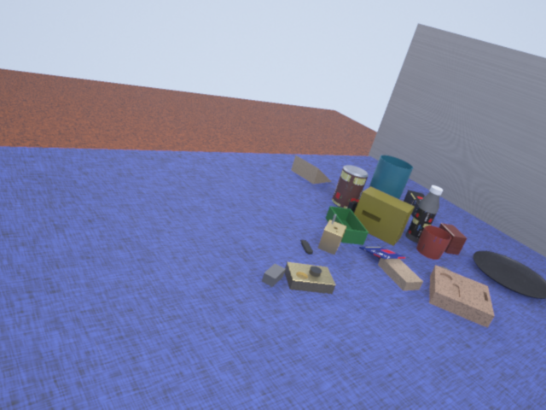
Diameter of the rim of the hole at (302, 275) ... 24 mm
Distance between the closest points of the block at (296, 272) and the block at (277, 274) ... 6 mm
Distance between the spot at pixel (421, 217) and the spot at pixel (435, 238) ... 83 mm
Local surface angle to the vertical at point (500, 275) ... 89 deg
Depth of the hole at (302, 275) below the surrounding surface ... 6 mm
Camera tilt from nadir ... 66 deg
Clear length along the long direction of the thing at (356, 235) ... 113 mm
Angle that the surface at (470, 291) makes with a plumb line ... 90 deg
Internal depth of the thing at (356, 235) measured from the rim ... 34 mm
